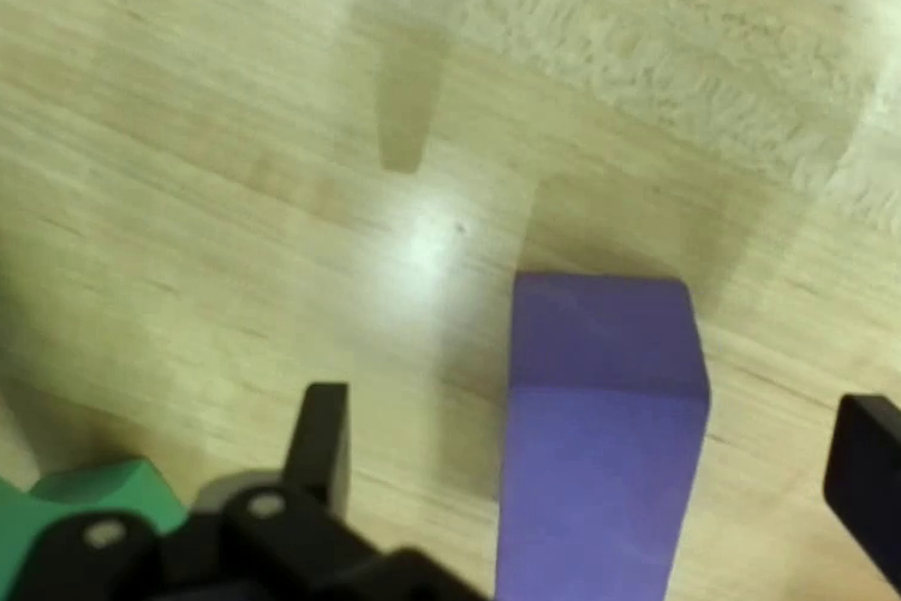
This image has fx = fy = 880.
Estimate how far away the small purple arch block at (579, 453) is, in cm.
16.4
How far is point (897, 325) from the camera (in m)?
0.194
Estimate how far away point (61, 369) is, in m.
0.229
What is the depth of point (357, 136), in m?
0.181
